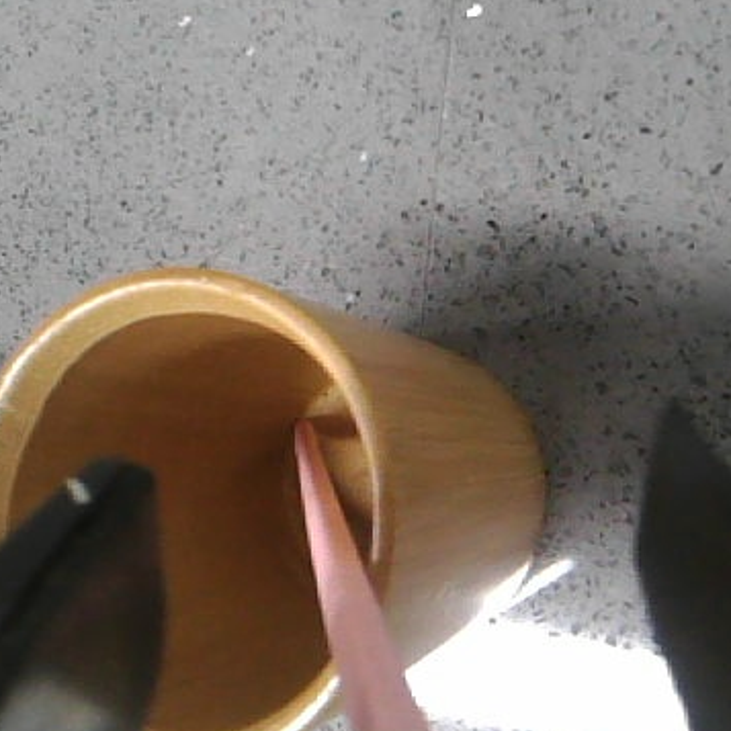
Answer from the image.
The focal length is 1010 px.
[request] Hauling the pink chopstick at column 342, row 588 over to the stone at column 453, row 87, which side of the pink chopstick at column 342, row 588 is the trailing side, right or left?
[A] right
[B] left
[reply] [B]
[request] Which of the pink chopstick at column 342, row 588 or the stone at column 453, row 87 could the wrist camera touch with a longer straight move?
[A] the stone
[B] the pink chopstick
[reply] [A]
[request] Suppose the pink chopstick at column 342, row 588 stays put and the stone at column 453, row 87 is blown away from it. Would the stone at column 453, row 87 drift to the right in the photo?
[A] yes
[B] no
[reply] [A]
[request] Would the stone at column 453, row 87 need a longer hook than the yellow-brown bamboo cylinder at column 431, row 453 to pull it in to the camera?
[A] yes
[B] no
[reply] [A]
